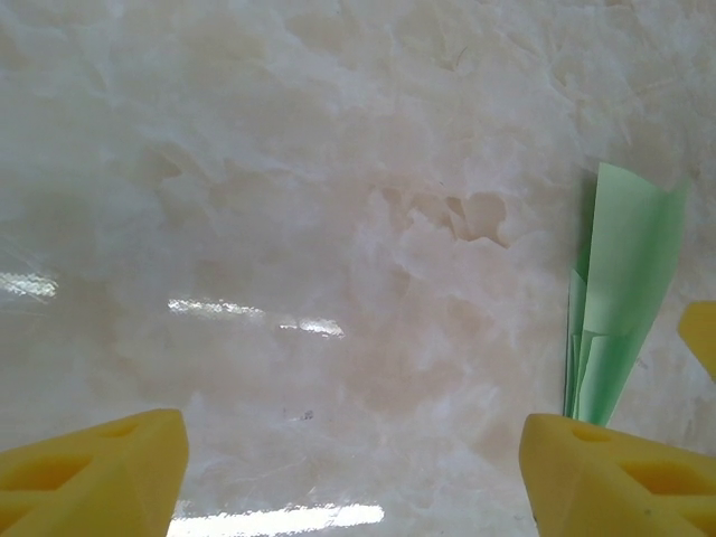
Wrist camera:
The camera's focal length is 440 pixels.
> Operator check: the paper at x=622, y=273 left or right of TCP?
right
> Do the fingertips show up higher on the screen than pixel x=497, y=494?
yes
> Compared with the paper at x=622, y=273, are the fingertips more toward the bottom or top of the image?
bottom
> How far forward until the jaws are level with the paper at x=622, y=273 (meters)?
around 0.179 m
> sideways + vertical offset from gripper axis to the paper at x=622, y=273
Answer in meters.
right: 0.169 m, down: 0.049 m
